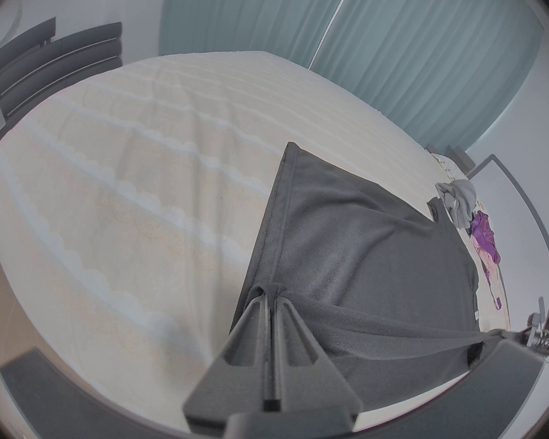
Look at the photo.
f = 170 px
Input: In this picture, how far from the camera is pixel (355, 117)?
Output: 50.2 centimeters.
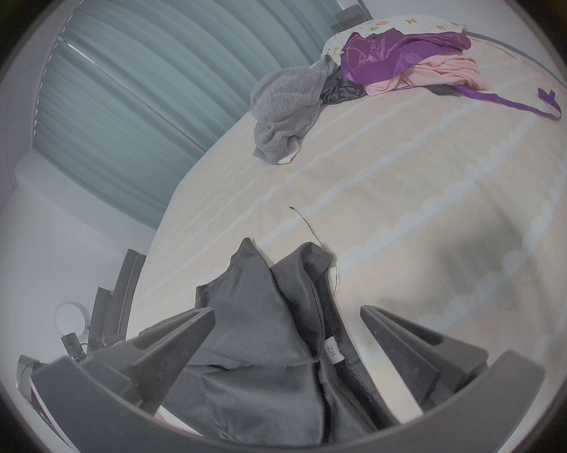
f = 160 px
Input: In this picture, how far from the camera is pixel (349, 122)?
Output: 22.8 centimeters.
